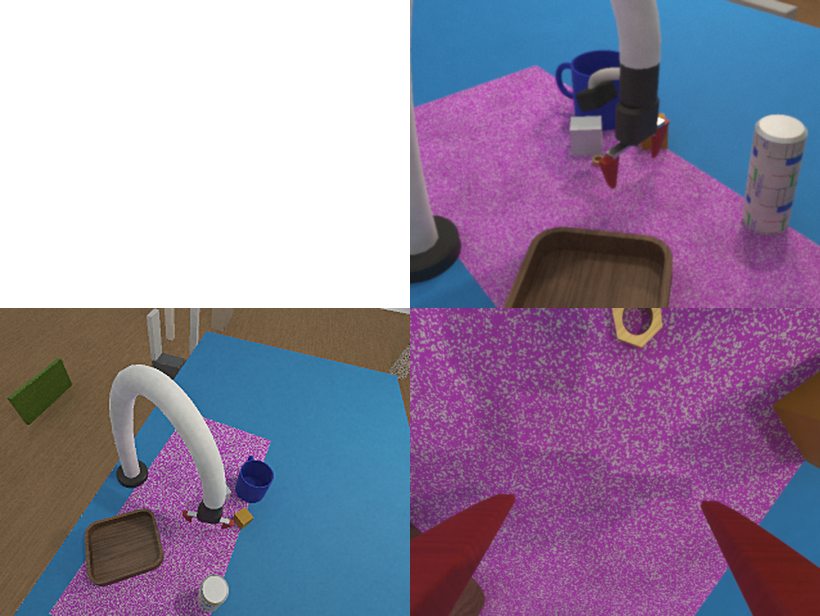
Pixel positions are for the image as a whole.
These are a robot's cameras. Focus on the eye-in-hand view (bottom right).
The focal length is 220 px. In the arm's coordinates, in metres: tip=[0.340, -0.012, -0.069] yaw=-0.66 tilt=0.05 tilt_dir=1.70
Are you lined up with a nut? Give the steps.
Nut: pixel (638, 339)
Where the gripper would land: (611, 476)
Offset right in the image ≈ 0.008 m
Offset up in the image ≈ 0.061 m
Image right, in the arm's axes = (cos(yaw), sin(yaw)) = (cos(-0.66), sin(-0.66)) = (0.790, -0.613)
Image up, in the arm's axes = (-sin(yaw), cos(yaw)) = (0.613, 0.790)
Move = offset right · image right + offset up · image up = 0.008 · (0.790, -0.613) + 0.061 · (0.613, 0.790) = (0.044, 0.043) m
Goal = tip + move = (0.340, -0.012) + (0.044, 0.043) = (0.384, 0.031) m
Distance to move = √(0.044² + 0.043²) = 0.062 m
Lined up (within 0.02 m)? 0.062 ≥ 0.02, so no
